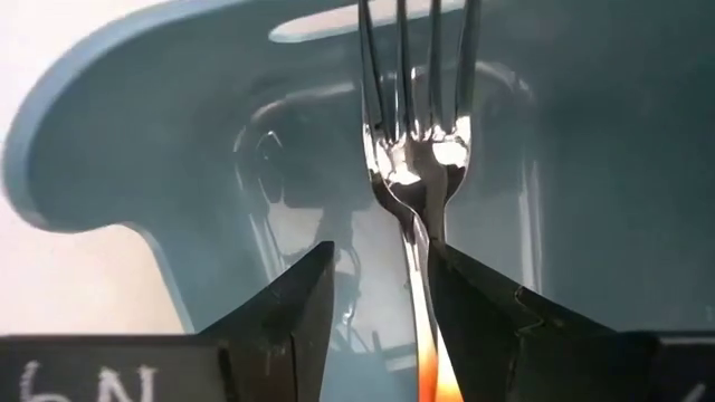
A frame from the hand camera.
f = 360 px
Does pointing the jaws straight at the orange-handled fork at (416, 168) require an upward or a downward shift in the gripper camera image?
up
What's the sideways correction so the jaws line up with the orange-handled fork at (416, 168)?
right 0.5 inches
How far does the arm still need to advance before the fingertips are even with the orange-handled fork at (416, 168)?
1.3 inches
